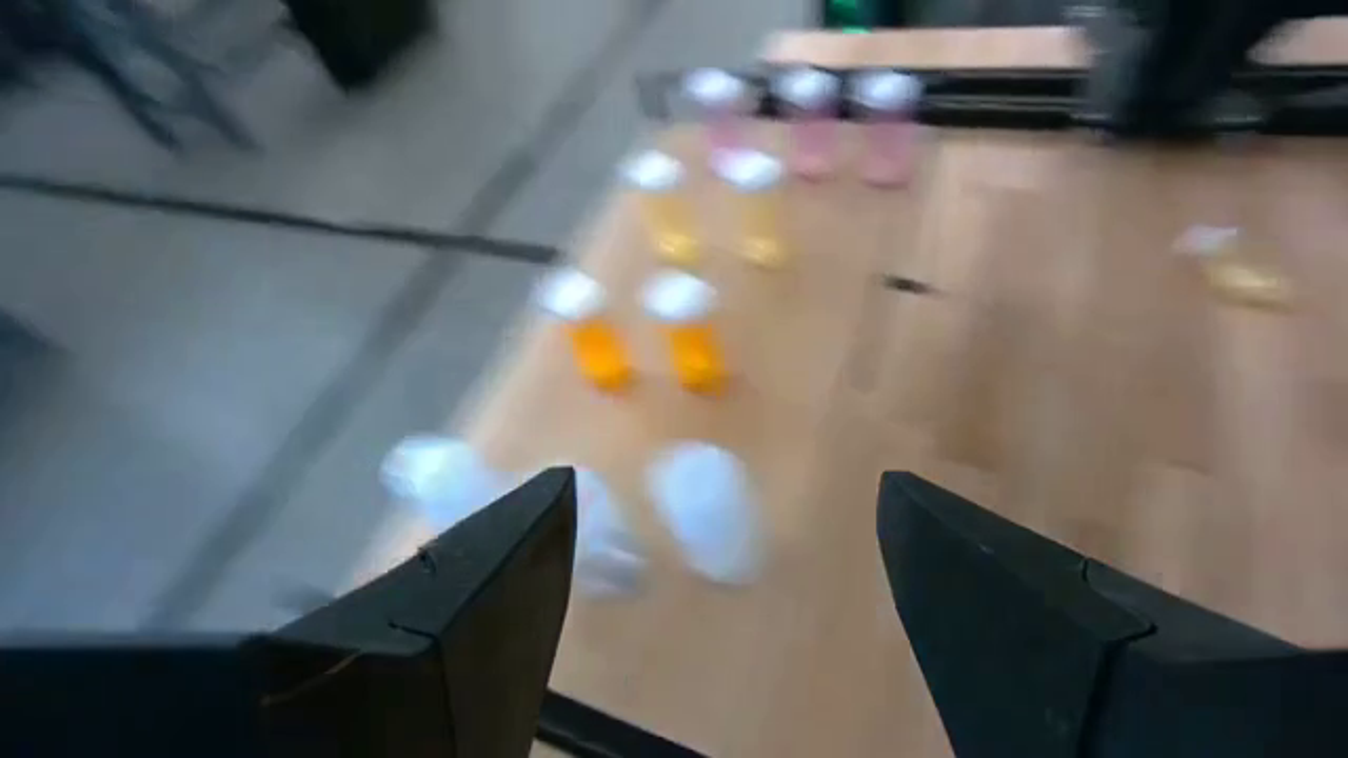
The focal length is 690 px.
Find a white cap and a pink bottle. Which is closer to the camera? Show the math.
White cap: at (681, 295), depth ~ 30.7 cm
Pink bottle: at (807, 87), depth ~ 39.4 cm
Compare the depths: 30.7 < 39.4
Closer to the camera: white cap
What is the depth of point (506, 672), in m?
0.074
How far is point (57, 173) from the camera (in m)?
3.298
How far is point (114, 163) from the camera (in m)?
3.225
